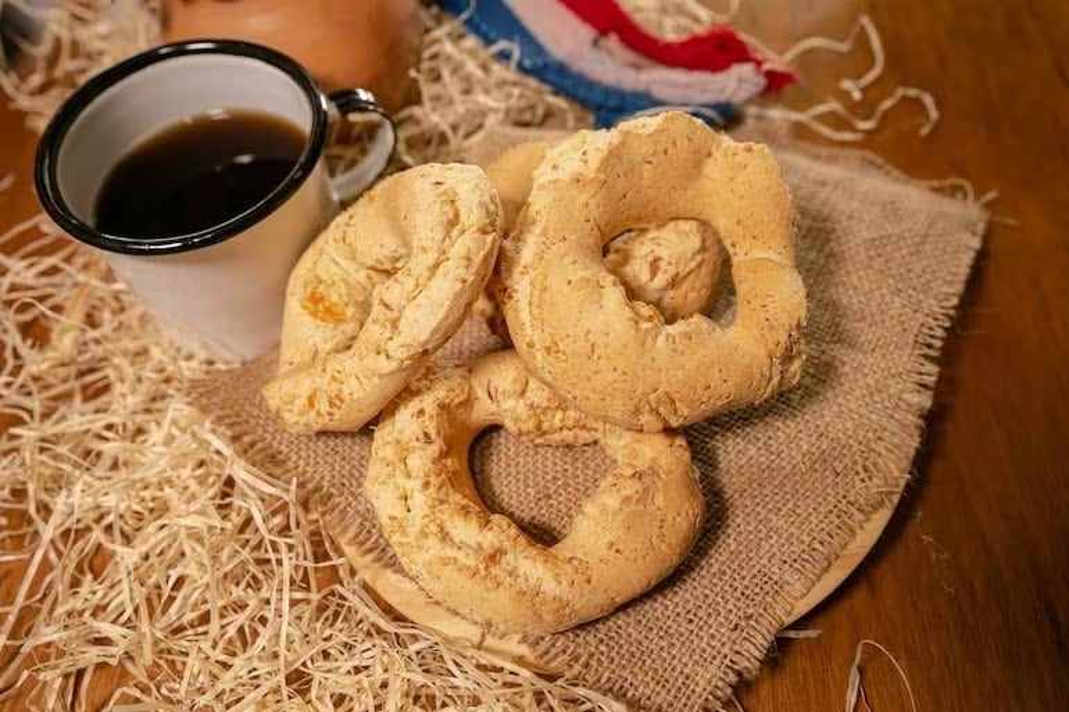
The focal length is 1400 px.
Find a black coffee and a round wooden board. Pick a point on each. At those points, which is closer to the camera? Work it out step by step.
Black coffee: pixel (199, 174), depth ≈ 41.2 cm
Round wooden board: pixel (517, 647), depth ≈ 34.9 cm
Comparison: 34.9 < 41.2
Answer: round wooden board
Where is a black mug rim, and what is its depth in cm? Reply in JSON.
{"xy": [197, 236], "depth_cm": 36.4}
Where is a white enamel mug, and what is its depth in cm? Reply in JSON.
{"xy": [232, 251], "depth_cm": 37.6}
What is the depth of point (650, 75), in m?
0.471
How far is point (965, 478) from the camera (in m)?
0.388
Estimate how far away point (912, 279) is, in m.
0.409
